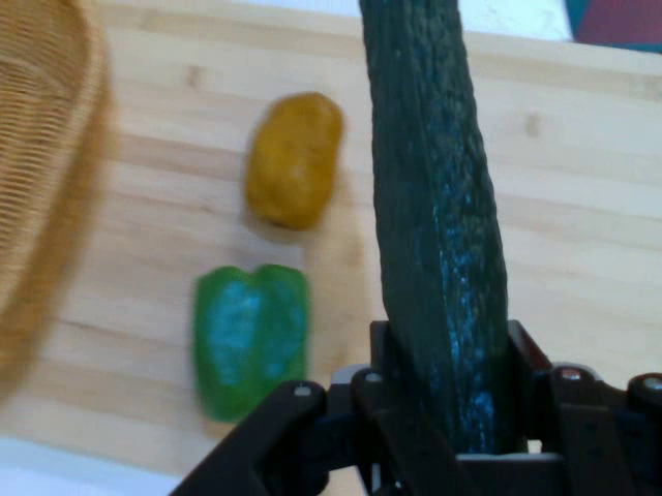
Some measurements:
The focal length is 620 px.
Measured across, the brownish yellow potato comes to five centimetres.
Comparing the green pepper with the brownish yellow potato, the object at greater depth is the brownish yellow potato.
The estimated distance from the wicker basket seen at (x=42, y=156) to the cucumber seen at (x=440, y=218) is thirty-six centimetres.
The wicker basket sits forty-four centimetres from the camera.
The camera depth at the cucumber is sixteen centimetres.
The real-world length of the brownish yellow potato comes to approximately eight centimetres.
